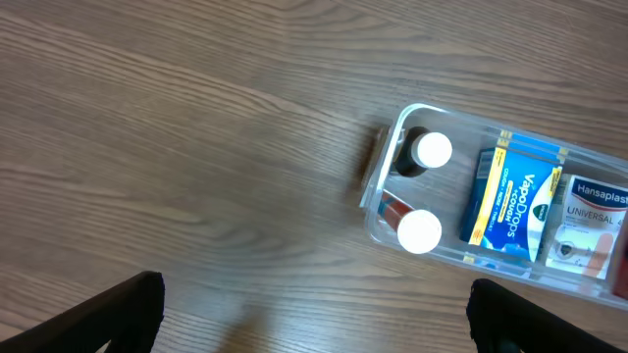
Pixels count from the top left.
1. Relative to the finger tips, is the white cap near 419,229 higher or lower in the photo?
higher
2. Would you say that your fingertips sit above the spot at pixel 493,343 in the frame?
yes
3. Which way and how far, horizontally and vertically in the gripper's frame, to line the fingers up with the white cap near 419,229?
right: 8.1 cm / down: 7.2 cm
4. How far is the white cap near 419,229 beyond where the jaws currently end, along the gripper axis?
roughly 13.2 cm
